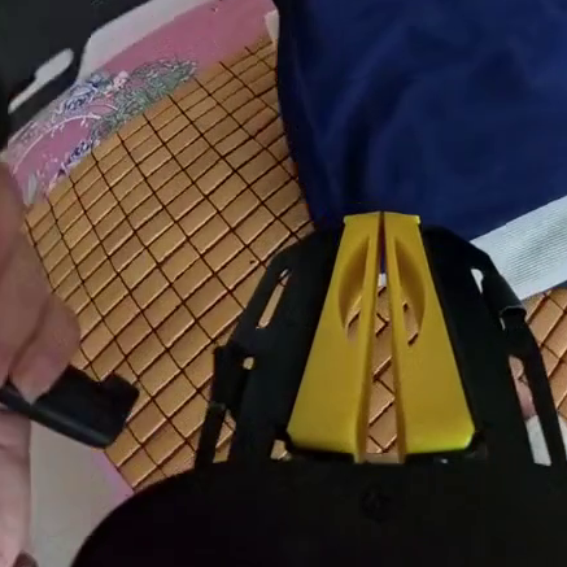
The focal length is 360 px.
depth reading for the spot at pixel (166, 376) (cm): 22.8
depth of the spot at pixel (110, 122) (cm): 29.6
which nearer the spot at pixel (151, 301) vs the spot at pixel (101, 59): spot at pixel (151, 301)
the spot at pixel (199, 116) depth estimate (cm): 27.5
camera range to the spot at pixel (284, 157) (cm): 24.8
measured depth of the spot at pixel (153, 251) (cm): 25.1
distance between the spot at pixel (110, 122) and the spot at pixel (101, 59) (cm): 10.5
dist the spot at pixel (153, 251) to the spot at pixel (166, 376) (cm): 8.4
